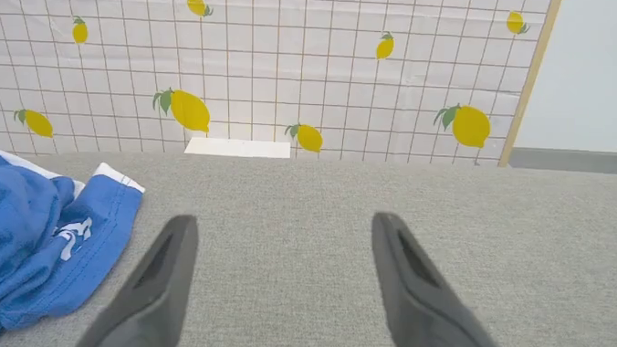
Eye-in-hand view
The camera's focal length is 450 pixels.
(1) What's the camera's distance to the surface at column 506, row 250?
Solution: That's 32.7 cm.
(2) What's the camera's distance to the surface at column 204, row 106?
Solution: That's 92.1 cm.
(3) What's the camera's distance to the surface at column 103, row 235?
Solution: That's 28.4 cm.
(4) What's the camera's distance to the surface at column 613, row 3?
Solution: That's 102.3 cm.
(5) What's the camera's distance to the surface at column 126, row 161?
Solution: That's 42.6 cm.
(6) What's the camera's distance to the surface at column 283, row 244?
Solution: That's 31.3 cm.
